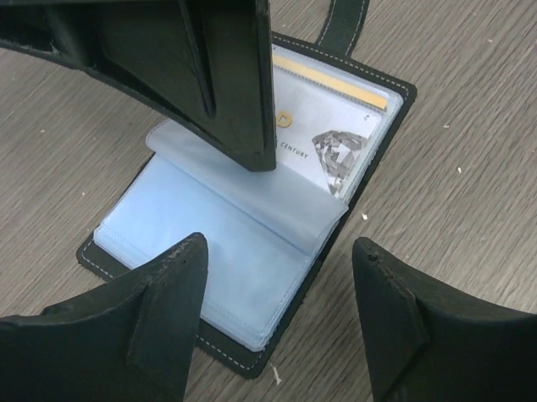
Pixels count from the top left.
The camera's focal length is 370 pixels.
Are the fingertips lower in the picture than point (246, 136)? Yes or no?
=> Yes.
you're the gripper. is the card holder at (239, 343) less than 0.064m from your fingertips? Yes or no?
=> Yes.
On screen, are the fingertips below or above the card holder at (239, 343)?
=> Above.
